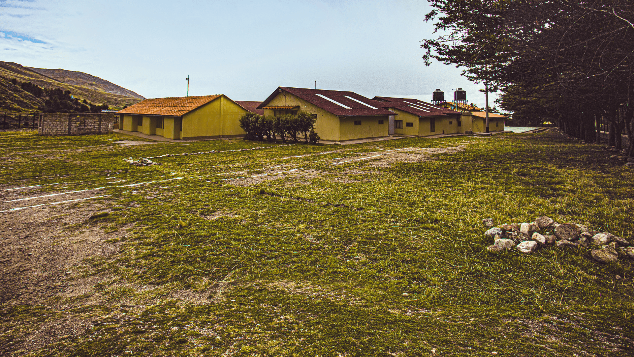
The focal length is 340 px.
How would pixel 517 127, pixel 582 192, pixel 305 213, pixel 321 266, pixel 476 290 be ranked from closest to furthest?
pixel 476 290, pixel 321 266, pixel 305 213, pixel 582 192, pixel 517 127

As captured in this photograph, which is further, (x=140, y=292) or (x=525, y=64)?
(x=525, y=64)

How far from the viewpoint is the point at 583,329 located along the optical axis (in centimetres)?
339

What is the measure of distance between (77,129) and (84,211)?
29473mm

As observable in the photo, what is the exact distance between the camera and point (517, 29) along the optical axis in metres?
11.0

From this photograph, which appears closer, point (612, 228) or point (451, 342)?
point (451, 342)

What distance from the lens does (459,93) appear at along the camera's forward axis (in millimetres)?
49019

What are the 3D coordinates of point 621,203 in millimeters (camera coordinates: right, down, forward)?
(7215, 603, 8049)

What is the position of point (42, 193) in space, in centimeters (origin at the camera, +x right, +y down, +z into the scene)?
(-791, 43, 985)

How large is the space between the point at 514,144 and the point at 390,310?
89.3 ft

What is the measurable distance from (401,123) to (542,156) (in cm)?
2002

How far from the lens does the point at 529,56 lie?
11533 millimetres

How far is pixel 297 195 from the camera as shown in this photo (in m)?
9.46

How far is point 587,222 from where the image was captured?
6645mm

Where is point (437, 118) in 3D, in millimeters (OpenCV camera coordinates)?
(14166, -6989, 39990)

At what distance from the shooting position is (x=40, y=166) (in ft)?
47.8

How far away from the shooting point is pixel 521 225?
6087 millimetres

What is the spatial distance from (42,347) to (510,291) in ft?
16.7

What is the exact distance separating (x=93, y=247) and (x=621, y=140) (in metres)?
32.3

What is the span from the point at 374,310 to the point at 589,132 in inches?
1349

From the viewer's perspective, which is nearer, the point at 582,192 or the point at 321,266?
the point at 321,266

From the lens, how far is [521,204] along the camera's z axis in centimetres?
814

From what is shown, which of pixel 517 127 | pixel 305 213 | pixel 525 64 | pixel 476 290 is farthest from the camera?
pixel 517 127
